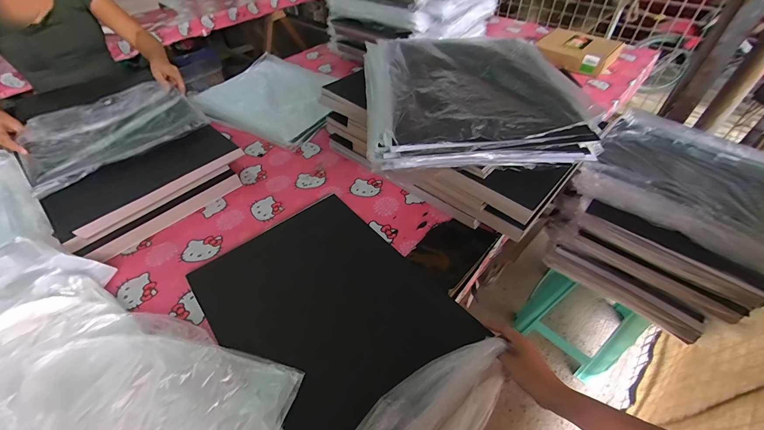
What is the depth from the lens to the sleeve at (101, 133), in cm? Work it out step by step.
Edges: (22, 167), (184, 95)
Physical size across the line of sight ≈ 45.1 cm
Size in the image = sqrt((184 - 22)^2 + (167 - 95)^2) = 177 px
Focal length ≈ 330 px
Distance from the camera = focal length * physical size / size in the image = 330 * 45.1 / 177 = 84.1 cm
